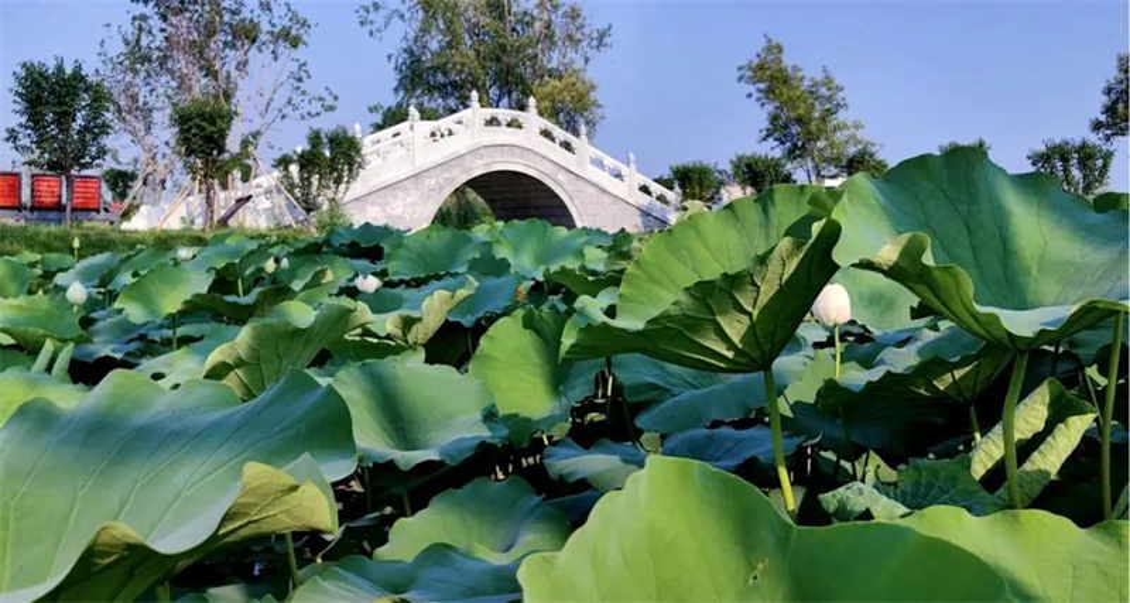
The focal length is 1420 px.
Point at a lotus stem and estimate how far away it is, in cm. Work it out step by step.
Location: (1110, 413)
Opposite edges: (1103, 517), (1119, 312)
Apparent span = sqrt((1119 - 1103)**2 + (517 - 312)**2) = 206 px
Actual span ~ 34.4 cm
Depth = focal length * actual span / apparent span = 1420 * 34.4 / 206 = 237.1 cm
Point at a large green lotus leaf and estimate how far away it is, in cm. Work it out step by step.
Location: (714, 311)
Opposite edges: (567, 353), (835, 269)
Apparent span = sqrt((835 - 567)**2 + (353 - 269)**2) = 281 px
Actual span ~ 47.4 cm
Depth = focal length * actual span / apparent span = 1420 * 47.4 / 281 = 239.5 cm
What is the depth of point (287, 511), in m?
2.354
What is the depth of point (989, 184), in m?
2.409
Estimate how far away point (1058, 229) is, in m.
2.404
